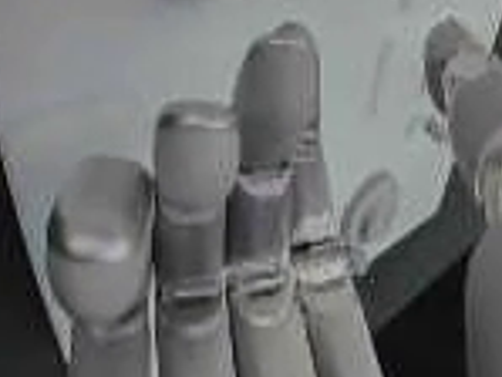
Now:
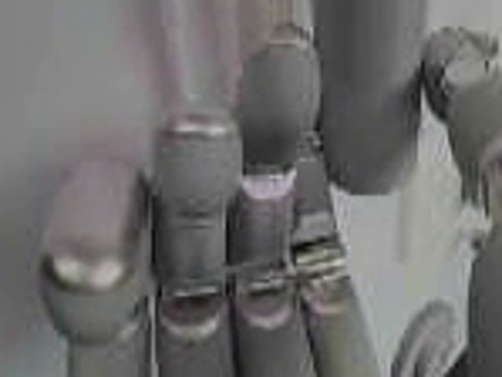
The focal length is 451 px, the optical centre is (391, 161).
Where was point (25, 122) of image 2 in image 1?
out of view
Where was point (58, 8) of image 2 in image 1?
out of view
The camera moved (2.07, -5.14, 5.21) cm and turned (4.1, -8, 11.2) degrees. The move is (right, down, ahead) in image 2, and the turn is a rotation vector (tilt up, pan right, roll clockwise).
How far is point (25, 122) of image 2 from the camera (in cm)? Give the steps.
Match in image 1: out of view, so can't triangulate
Estimated depth ~ 9.7 cm
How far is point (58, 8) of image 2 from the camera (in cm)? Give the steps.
Match in image 1: out of view, so can't triangulate
Estimated depth ~ 9.6 cm
